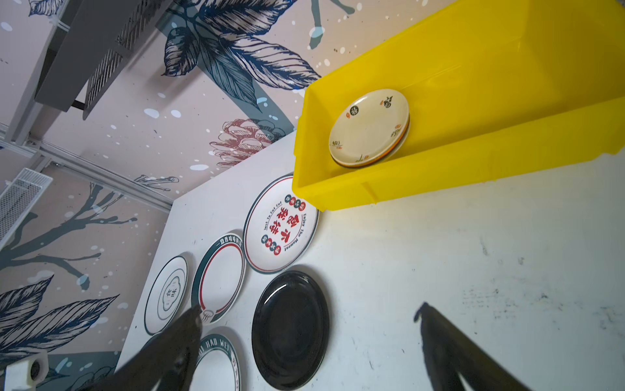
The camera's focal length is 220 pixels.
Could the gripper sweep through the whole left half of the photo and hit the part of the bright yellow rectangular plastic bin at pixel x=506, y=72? No
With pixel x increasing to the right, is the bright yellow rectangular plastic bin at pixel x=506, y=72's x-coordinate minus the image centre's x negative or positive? Positive
